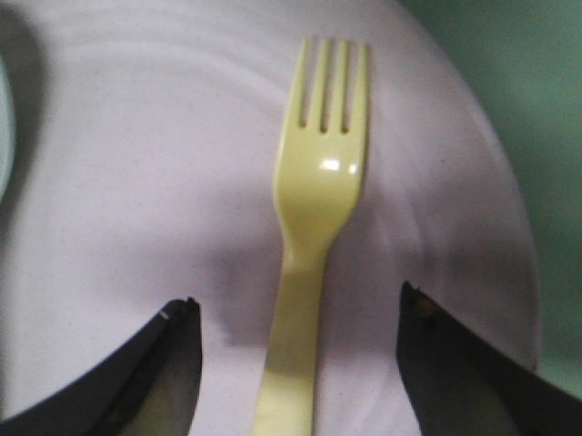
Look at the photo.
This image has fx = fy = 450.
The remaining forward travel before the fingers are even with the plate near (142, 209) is 0.037 m.
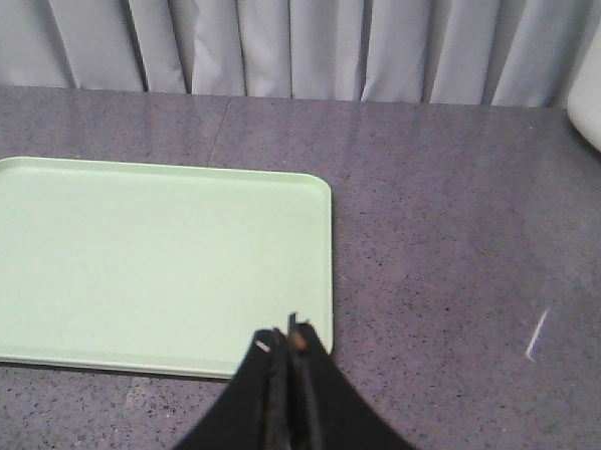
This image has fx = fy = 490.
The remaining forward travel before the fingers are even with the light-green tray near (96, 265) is 0.294 m.
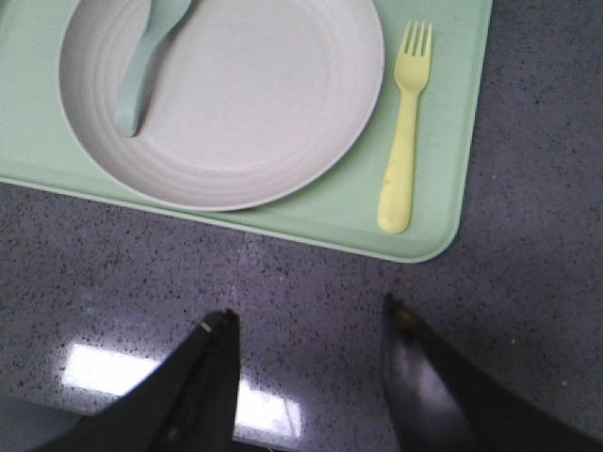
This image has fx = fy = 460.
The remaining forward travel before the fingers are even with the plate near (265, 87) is 0.259 m.
